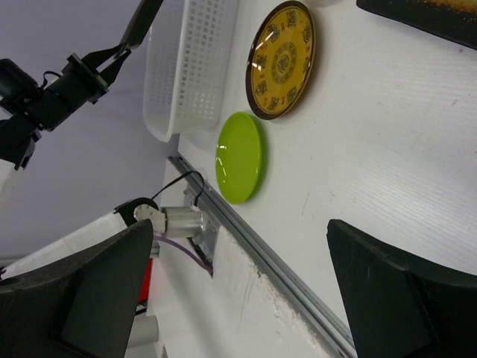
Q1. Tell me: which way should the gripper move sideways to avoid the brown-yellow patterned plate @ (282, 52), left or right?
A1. Left.

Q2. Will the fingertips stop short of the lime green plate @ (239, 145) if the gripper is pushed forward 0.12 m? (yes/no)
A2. Yes.

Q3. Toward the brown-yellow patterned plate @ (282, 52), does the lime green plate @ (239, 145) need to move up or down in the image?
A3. Up.

